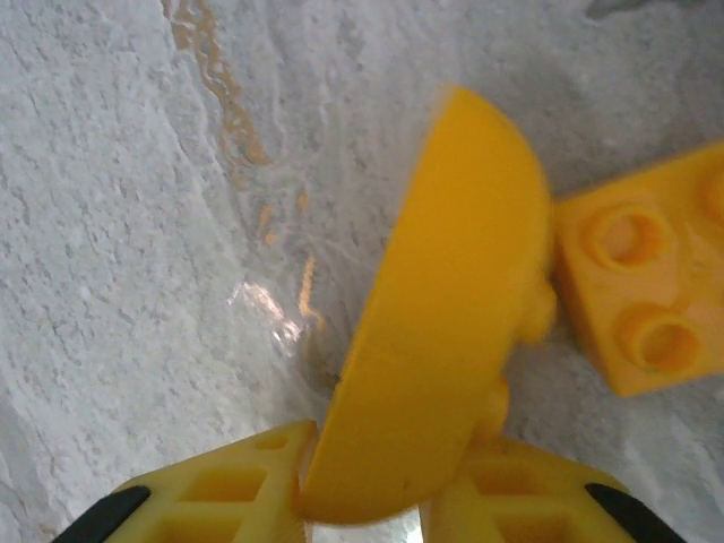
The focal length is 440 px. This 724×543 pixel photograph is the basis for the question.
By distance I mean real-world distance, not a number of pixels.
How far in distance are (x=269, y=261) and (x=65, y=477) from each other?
3.35 inches

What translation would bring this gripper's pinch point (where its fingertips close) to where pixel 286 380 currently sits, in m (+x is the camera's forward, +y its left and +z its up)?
(0.006, 0.018, 0.011)

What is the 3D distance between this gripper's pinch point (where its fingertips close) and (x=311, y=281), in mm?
36

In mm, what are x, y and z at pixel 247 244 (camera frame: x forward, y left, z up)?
(96, 25, 6)

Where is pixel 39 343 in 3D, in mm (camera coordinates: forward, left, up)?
(111, 83, -18)

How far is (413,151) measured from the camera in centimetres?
8.6

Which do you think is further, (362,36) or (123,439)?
(123,439)

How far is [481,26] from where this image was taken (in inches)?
3.14

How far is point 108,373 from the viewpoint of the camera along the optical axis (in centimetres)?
10.8

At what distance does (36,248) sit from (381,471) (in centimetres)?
9.9

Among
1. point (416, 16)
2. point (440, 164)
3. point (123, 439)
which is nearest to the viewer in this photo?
point (440, 164)

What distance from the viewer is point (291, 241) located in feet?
0.307

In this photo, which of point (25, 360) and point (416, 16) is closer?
point (416, 16)

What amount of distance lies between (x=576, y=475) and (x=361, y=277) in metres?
0.051

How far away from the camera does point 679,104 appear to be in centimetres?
7.6

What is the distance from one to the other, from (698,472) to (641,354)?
0.042 metres

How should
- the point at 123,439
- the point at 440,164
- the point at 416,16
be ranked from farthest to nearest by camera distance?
the point at 123,439 > the point at 416,16 > the point at 440,164

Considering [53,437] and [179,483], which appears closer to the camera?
[179,483]

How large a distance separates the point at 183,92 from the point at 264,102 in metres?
0.018

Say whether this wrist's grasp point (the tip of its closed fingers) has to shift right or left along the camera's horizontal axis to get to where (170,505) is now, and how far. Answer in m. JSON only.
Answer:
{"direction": "left", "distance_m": 0.027}

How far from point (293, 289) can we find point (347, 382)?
37mm

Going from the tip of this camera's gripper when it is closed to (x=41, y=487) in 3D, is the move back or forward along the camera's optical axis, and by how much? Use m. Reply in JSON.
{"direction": "forward", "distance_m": 0.025}

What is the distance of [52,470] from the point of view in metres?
0.117

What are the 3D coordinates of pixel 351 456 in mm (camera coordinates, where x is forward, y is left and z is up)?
(65, 2, -27)

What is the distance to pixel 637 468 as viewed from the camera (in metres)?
0.086

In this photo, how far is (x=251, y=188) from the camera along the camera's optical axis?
94 mm

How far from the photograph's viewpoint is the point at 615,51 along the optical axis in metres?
0.076
